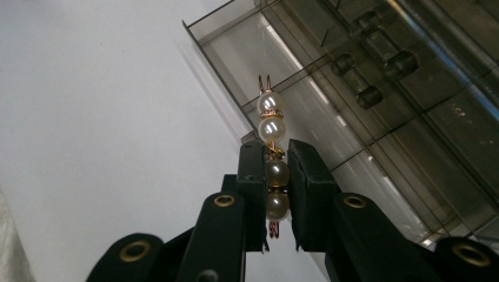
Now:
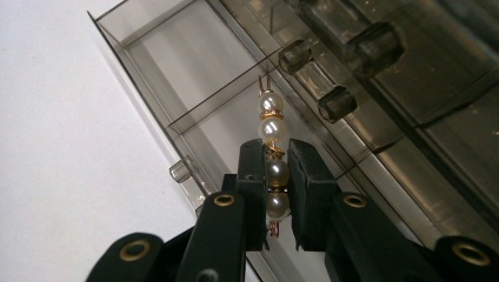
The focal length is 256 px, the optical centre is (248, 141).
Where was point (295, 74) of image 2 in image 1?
[343, 75]
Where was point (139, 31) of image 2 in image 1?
[209, 34]
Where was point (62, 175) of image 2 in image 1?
[151, 142]
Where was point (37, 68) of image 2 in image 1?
[127, 59]
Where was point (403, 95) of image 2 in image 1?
[415, 92]
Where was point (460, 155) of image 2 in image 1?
[446, 127]
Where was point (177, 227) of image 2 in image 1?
hidden
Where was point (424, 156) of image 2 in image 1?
[424, 130]
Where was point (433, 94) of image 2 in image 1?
[433, 91]
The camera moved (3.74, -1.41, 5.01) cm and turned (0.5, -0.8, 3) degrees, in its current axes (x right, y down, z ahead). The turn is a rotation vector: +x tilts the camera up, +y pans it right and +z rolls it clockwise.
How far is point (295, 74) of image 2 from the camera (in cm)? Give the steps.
Same point in image 1: (343, 75)
Lens distortion: small
With the camera's turn undone = (343, 75) rotated by (-0.5, 0.8, -3) degrees = (343, 72)
Parallax in x = 343 - 295 = 48 px
Pixels from centre = 343 - 248 = 95 px
Depth = (focal length * move right - pixels from centre * move ahead) / parallax = (256 * 3.74 - 95 * 5.01) / 48 = (957.44 - 475.95) / 48 = 481.49 / 48 = 10.0 cm
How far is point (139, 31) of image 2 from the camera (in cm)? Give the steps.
Same point in image 1: (209, 34)
Lens distortion: small
With the camera's turn undone = (209, 34) rotated by (-0.5, 0.8, -3) degrees = (207, 39)
Parallax in x = 207 - 139 = 68 px
Pixels from centre = 207 - 248 = -41 px
Depth = (focal length * move right - pixels from centre * move ahead) / parallax = (256 * 3.74 - (-41) * 5.01) / 68 = (957.44 - (-205.41)) / 68 = 1162.85 / 68 = 17.1 cm
